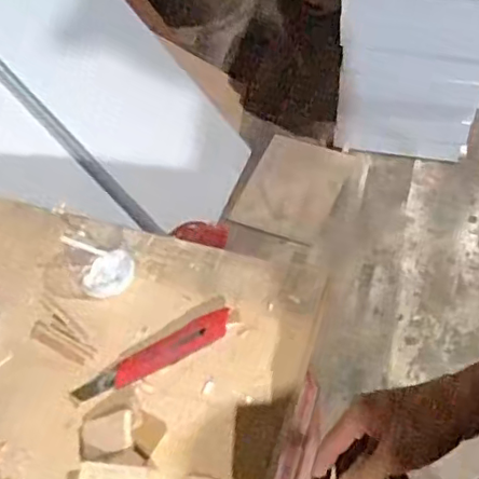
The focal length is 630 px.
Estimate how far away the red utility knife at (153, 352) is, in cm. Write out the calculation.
Edge pixels: (72, 399), (230, 315)
Real size across the line of sight ≈ 19.0 cm
Apparent size = √((230 − 72)² + (399 − 315)²) = 179 px
Distance from the camera = focal length × real size ÷ apparent size = 630 × 19.0 ÷ 179 = 66.9 cm
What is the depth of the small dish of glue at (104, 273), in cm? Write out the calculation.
Edge pixels: (82, 274), (134, 273)
Real size across the line of sight ≈ 6.1 cm
Apparent size = √((134 − 82)² + (274 − 273)²) = 52 px
Distance from the camera = focal length × real size ÷ apparent size = 630 × 6.1 ÷ 52 = 73.9 cm
